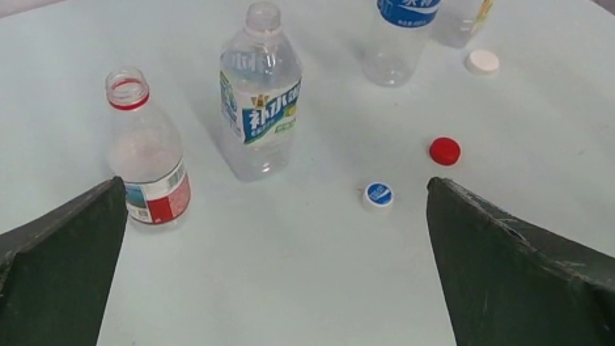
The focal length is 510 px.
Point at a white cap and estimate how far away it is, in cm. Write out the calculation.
Location: (486, 60)
Edge pixels: (463, 62), (499, 62)
Span in pixels = 499 - 463 = 36 px
Physical span: about 4.6 cm
Depth = focal length * physical span / span in pixels = 510 * 4.6 / 36 = 65.2 cm
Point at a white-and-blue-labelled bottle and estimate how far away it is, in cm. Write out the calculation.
Location: (258, 97)
Edge pixels: (220, 91), (300, 91)
Span in pixels = 300 - 220 = 80 px
Physical span: about 7.0 cm
Depth = focal length * physical span / span in pixels = 510 * 7.0 / 80 = 44.6 cm
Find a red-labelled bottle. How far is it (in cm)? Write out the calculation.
Location: (149, 153)
Edge pixels: (107, 153), (181, 138)
Span in pixels = sqrt((181 - 107)^2 + (153 - 138)^2) = 76 px
Physical span: about 6.0 cm
Depth = focal length * physical span / span in pixels = 510 * 6.0 / 76 = 40.3 cm
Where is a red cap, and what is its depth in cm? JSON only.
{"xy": [444, 151], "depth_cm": 55.8}
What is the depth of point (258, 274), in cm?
46.5
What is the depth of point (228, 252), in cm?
47.8
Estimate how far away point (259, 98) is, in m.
0.428
